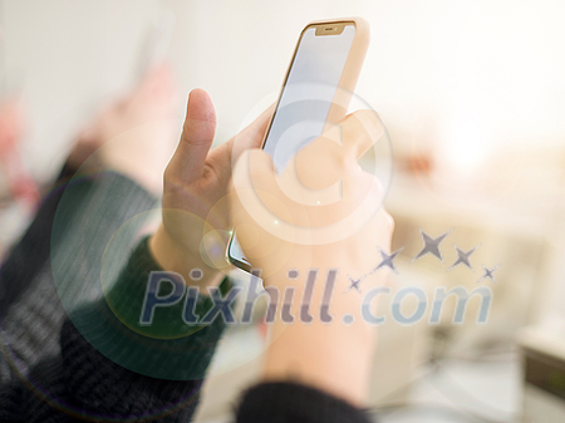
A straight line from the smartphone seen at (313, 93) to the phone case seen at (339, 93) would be 0.6 in long.
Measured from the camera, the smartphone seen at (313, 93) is 9.9 in away.
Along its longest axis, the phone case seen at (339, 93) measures 5.5 in.
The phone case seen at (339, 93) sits 9.6 in from the camera.
